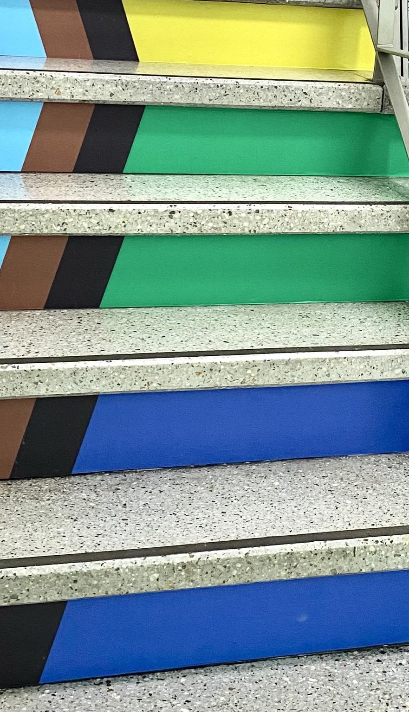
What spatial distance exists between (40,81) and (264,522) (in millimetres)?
847

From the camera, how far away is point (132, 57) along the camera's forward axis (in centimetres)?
198

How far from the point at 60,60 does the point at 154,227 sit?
53 centimetres

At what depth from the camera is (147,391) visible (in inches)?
57.4

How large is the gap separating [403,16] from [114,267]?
1.45m

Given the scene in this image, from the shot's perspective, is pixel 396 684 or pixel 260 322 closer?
pixel 396 684

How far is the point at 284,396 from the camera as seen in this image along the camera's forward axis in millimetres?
1535

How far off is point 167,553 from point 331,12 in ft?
4.22

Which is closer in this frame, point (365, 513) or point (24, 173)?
point (365, 513)

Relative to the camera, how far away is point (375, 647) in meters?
1.44

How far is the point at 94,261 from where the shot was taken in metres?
1.63

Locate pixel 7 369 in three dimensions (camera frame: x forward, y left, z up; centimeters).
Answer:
(138, 27, -2)

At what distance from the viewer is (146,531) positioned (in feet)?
4.39

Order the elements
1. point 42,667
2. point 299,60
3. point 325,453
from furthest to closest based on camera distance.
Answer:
point 299,60 → point 325,453 → point 42,667

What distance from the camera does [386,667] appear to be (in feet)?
4.58

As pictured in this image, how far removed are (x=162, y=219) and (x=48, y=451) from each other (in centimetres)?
42

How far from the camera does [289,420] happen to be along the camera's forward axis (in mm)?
1554

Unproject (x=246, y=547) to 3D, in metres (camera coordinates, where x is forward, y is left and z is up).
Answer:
(1.32, -0.05, -0.25)

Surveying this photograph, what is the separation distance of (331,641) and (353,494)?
0.21m

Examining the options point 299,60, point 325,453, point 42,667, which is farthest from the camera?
point 299,60

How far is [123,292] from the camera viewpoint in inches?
65.9

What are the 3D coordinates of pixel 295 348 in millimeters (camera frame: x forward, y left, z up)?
(1526, -136, 12)

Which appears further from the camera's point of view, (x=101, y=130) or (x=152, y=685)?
(x=101, y=130)
